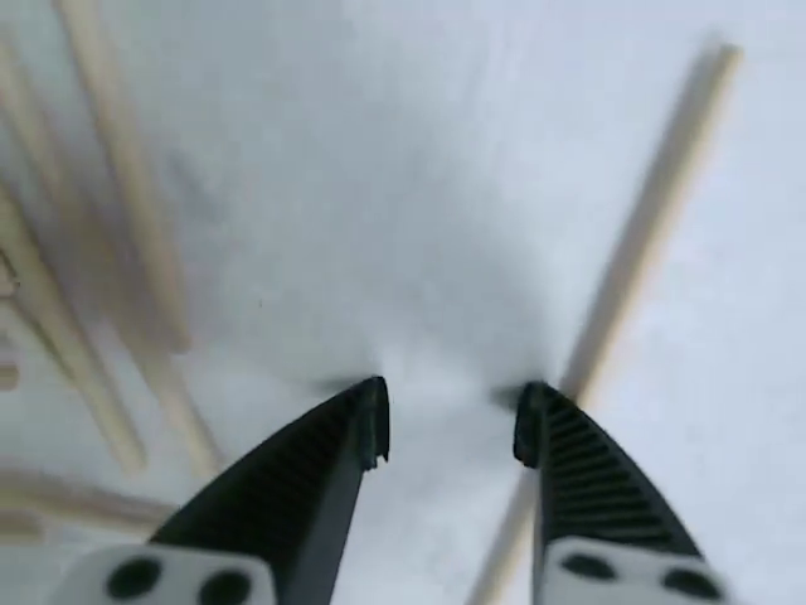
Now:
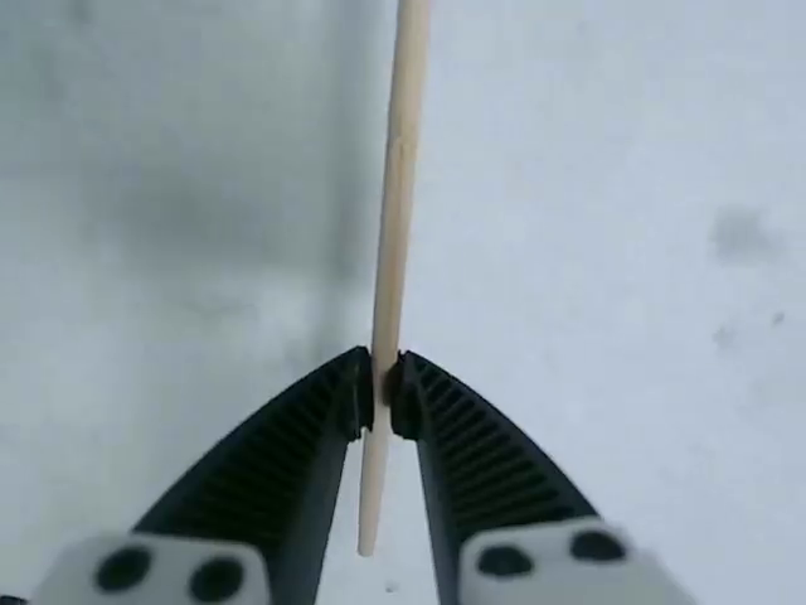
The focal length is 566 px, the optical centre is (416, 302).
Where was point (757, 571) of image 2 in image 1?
out of view
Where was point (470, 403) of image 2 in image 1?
on the gripper
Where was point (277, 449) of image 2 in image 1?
on the gripper
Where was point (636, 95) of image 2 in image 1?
out of view
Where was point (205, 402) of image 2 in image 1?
out of view
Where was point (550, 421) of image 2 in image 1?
out of view
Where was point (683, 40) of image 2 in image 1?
out of view
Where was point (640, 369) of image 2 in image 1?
out of view
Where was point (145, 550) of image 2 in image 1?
on the gripper
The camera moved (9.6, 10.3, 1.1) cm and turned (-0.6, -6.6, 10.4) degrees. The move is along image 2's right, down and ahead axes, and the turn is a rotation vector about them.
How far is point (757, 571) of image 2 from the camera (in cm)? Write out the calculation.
In image 1: out of view, so can't triangulate
Depth by eye ~ 18.3 cm
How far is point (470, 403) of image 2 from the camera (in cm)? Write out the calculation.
In image 1: it moves with the camera, so can't triangulate
Depth by eye ~ 11.3 cm
